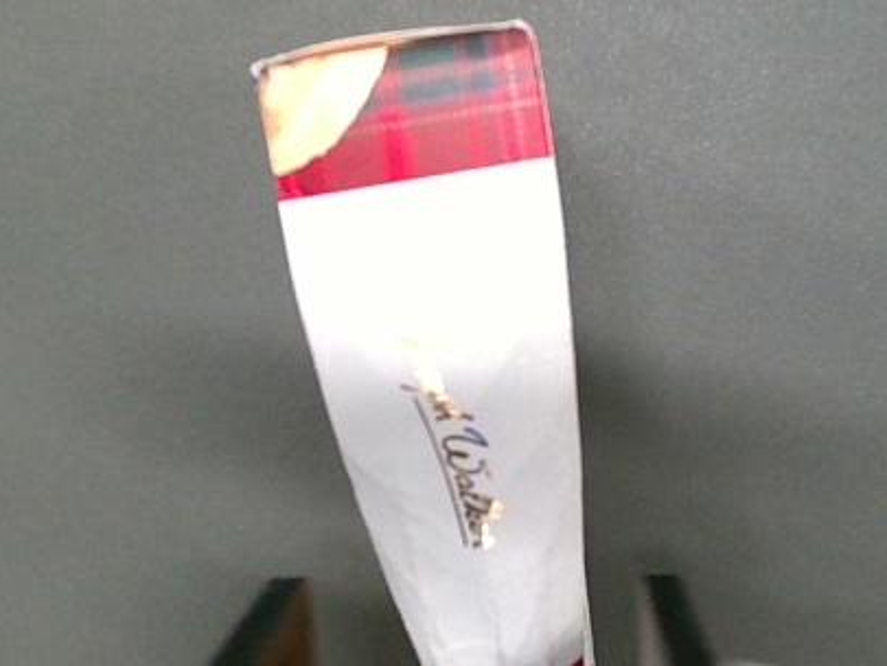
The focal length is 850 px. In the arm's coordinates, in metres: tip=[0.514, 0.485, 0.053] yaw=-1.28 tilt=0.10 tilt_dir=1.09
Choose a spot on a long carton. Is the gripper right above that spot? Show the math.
Long carton: pixel (445, 404)
Spot straight below the gripper: (466, 598)
Error right in the picture: about 0.003 m
Error up in the picture: about 0.046 m
Picture right, in the arm's axes = (cos(yaw), sin(yaw)) = (cos(-1.28), sin(-1.28)) = (0.287, -0.958)
Picture up, in the arm's axes = (-sin(yaw), cos(yaw)) = (0.958, 0.287)
Move = error right * picture right + error up * picture up = 0.003 * (0.287, -0.958) + 0.046 * (0.958, 0.287) = (0.045, 0.010) m
Goal = tip + move = (0.514, 0.485) + (0.045, 0.010) = (0.559, 0.495) m
Distance to move = sqrt(0.045^2 + 0.010^2) = 0.046 m
Lined up (within 0.02 m)? 0.046 >= 0.02, so no
